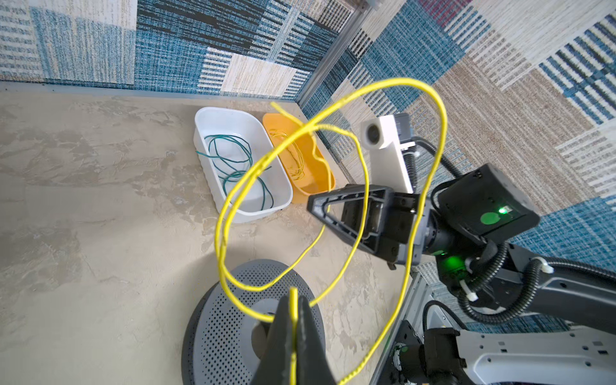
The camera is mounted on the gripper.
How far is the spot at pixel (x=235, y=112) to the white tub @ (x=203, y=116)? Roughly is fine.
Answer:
8cm
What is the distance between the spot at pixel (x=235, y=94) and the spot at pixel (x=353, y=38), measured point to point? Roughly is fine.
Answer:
42cm
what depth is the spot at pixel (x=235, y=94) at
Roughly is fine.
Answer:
67cm
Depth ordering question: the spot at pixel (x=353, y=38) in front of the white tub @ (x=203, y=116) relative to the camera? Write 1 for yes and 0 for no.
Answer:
0
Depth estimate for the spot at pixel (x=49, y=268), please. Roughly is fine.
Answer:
26cm
